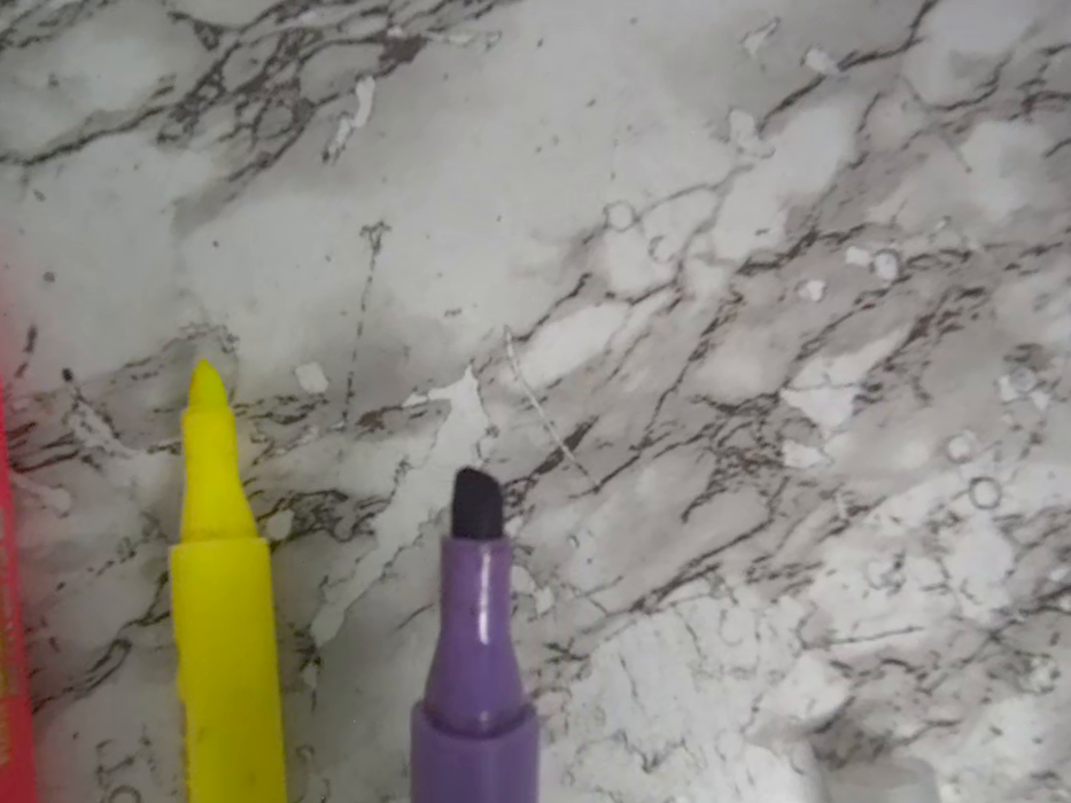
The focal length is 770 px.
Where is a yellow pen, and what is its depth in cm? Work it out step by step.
Position in the image: (219, 559)
Edges: (186, 759), (283, 753)
Apparent size = √((283 - 186)² + (759 - 753)²) = 97 px
True size ≈ 1.4 cm
Depth = focal length × true size / apparent size = 770 × 1.4 / 97 = 11.1 cm
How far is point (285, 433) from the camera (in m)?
0.128
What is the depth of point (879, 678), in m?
0.128
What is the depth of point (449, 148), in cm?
13.3
